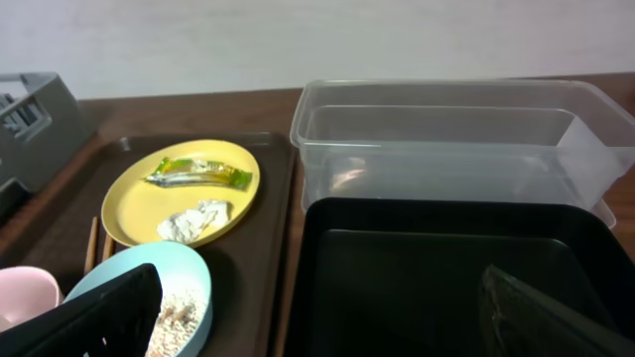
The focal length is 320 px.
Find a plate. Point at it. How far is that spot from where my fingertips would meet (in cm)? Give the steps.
Where the fingertips would meet: pixel (313, 295), depth ≈ 9.5 cm
Plate: pixel (140, 203), depth ≈ 38.8 cm
Ahead = object depth − fingertip depth = 38.8 − 9.5 = 29.3 cm
Right of the fingertips ≈ -21.1 cm
Down from the fingertips ≈ -0.2 cm
Straight-line distance = √(ahead² + right² + down²) = √(29.3² + (-21.1)² + (-0.2)²) = 36.1 cm
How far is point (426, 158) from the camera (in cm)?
29.5
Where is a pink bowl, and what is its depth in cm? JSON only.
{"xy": [30, 296], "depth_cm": 28.4}
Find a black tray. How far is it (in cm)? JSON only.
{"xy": [398, 256], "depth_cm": 31.7}
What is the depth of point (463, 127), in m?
0.40
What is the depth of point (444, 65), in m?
0.56
